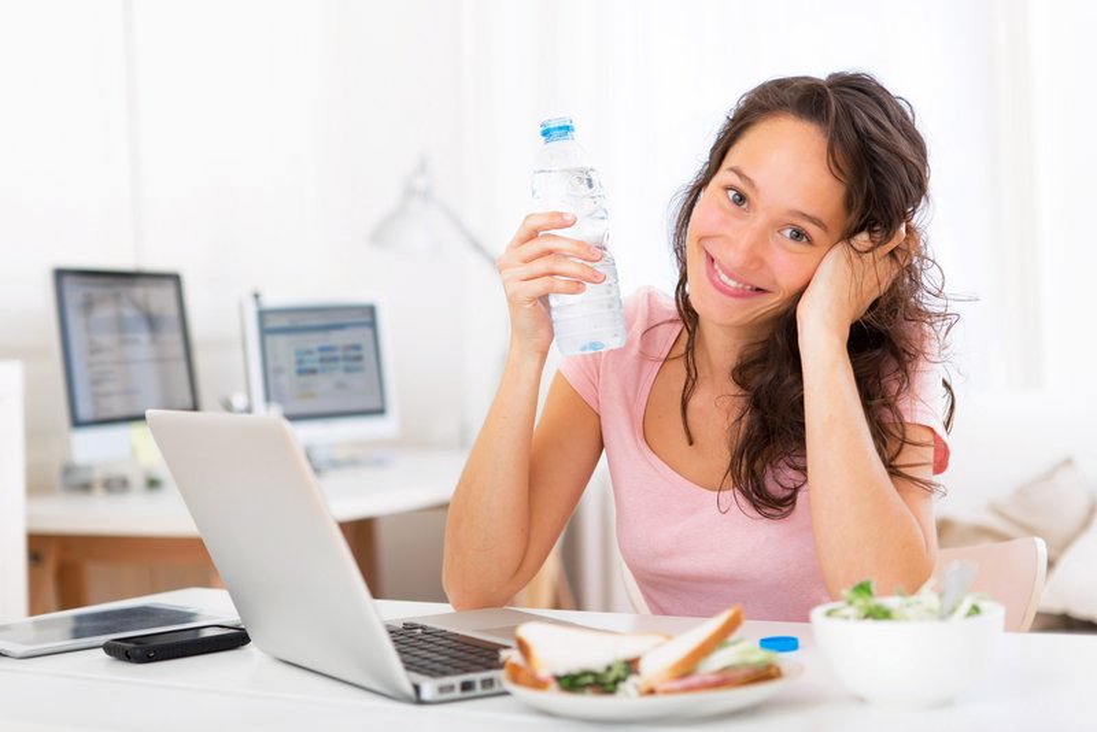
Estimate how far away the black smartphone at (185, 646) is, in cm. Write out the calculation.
Edge pixels: (107, 655), (247, 634)
Physical size across the view ≈ 12.1 cm
Size in pixels = √((247 − 107)² + (655 − 634)²) = 142 px
Focal length ≈ 2280 px
Depth = focal length × physical size ÷ size in pixels = 2280 × 12.1 ÷ 142 = 194.3 cm
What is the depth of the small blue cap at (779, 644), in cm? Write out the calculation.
Edge pixels: (758, 644), (800, 644)
Physical size across the view ≈ 3.4 cm
Size in pixels = 800 − 758 = 42 px
Depth = focal length × physical size ÷ size in pixels = 2280 × 3.4 ÷ 42 = 184.6 cm
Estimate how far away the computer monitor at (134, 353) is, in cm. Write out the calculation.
Edge pixels: (126, 270), (126, 460)
Physical size across the view ≈ 30.7 cm
Size in pixels = 460 − 270 = 190 px
Depth = focal length × physical size ÷ size in pixels = 2280 × 30.7 ÷ 190 = 368.4 cm
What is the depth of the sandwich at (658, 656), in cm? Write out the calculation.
Edge pixels: (504, 676), (775, 656)
Physical size across the view ≈ 19.9 cm
Size in pixels = √((775 − 504)² + (676 − 656)²) = 272 px
Depth = focal length × physical size ÷ size in pixels = 2280 × 19.9 ÷ 272 = 166.8 cm
